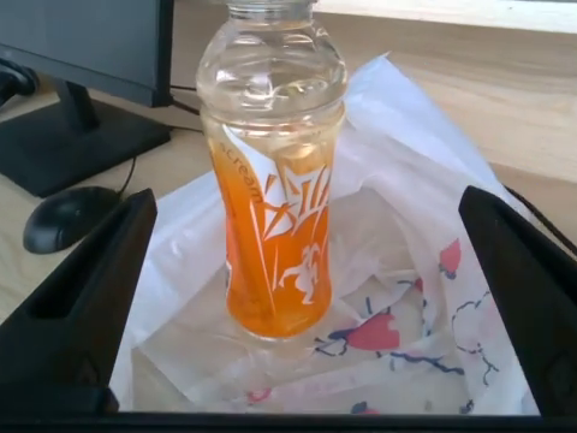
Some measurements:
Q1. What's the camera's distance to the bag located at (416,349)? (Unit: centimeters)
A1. 24.8

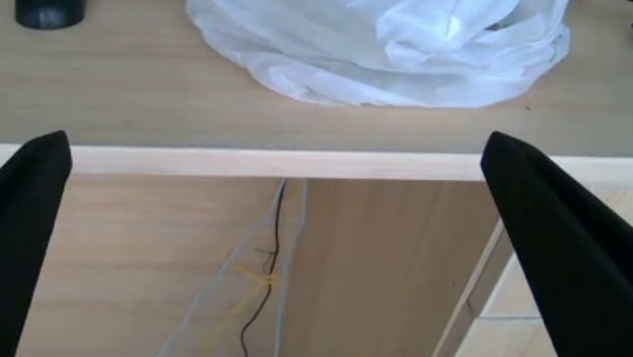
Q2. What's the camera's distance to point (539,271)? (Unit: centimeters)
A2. 11.4

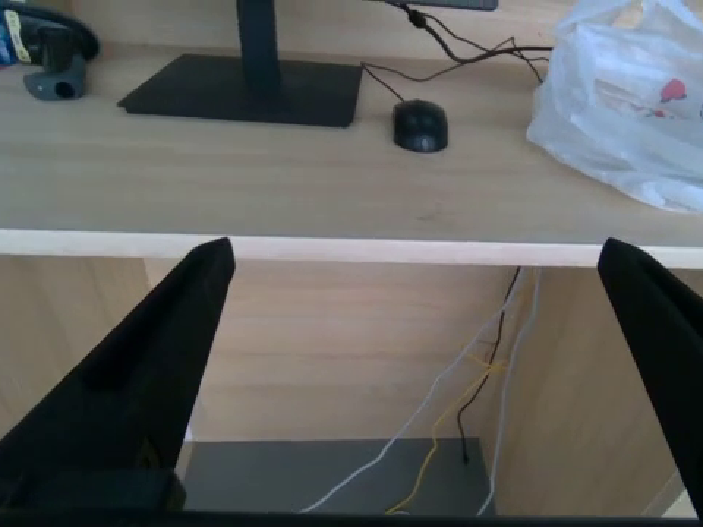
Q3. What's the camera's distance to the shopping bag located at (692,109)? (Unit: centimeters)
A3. 52.5

